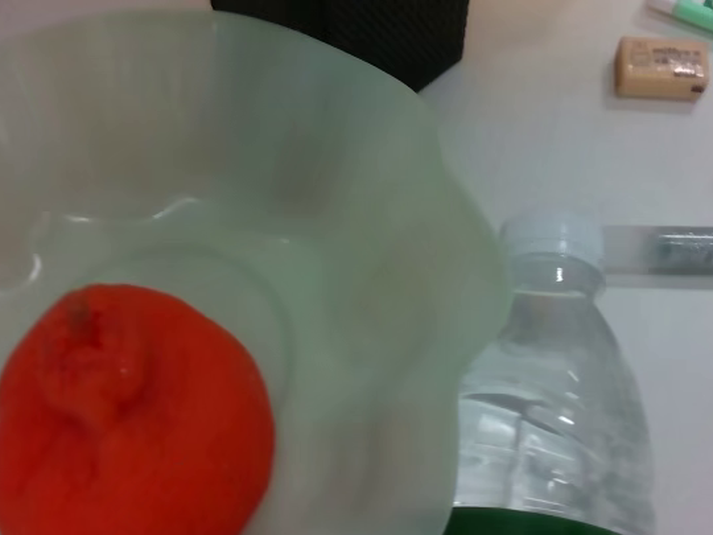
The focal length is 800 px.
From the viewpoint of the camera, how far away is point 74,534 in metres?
0.19

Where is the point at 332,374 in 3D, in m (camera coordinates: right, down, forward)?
(-0.008, 0.036, 0.266)

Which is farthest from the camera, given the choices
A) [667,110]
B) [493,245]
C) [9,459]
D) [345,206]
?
[667,110]

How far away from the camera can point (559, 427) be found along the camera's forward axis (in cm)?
21.6

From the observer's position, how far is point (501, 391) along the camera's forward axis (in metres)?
0.22

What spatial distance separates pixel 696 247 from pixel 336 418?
0.441 ft

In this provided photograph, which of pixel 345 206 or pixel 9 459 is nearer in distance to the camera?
pixel 9 459

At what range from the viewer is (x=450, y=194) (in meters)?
0.24

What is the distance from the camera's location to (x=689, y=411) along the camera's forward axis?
0.26m

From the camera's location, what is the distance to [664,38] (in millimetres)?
336

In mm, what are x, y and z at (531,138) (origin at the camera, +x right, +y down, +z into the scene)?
(68, -50, 314)

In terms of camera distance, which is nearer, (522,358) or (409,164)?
(522,358)

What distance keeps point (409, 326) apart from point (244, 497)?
7.0 cm

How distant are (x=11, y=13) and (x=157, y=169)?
0.12 metres

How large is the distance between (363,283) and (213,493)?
0.297ft

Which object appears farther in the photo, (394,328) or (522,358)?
(394,328)

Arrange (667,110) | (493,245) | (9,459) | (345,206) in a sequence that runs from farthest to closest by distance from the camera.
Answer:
(667,110) > (345,206) > (493,245) > (9,459)

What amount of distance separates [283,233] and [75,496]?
0.13 m

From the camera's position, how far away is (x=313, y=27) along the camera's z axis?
0.26 metres

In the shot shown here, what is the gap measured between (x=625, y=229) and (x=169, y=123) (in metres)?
0.17

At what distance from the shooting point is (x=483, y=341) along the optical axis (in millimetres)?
218

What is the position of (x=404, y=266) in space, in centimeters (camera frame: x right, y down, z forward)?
(1.5, 0.0, 25.1)

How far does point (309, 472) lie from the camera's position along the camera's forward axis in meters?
0.25
